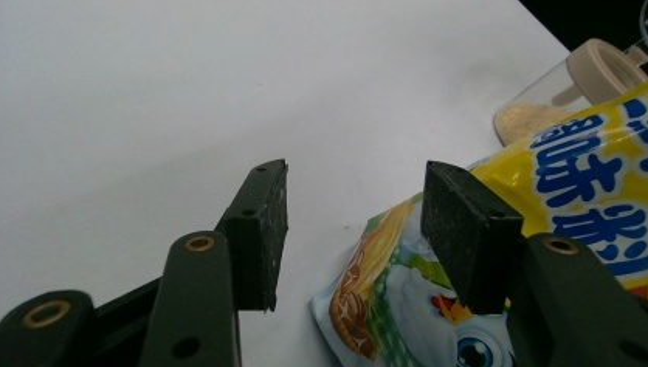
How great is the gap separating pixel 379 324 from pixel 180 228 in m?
0.101

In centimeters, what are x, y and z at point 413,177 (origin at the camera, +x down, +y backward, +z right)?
(-0.5, -24.4, 6.5)

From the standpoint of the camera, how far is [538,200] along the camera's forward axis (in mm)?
106

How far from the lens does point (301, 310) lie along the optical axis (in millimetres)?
166

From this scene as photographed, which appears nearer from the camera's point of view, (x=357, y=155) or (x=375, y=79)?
(x=357, y=155)

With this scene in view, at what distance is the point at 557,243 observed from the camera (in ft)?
0.228

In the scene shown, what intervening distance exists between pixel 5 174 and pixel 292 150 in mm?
136

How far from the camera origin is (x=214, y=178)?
0.592 feet

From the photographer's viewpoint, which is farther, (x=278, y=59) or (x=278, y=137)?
(x=278, y=59)

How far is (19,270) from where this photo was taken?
0.424ft

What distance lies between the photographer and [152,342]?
0.157ft

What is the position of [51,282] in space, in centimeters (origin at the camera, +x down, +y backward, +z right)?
(3.9, -13.2, -10.8)

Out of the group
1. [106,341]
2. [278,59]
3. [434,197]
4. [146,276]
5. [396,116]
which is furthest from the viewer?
[396,116]

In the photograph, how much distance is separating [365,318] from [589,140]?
9.9 cm

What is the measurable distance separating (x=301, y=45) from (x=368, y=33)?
81 millimetres

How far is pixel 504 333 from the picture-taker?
0.099m

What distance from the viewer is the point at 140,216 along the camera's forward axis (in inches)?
6.14

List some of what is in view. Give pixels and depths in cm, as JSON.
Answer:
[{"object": "pouch", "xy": [583, 174], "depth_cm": 9.8}]
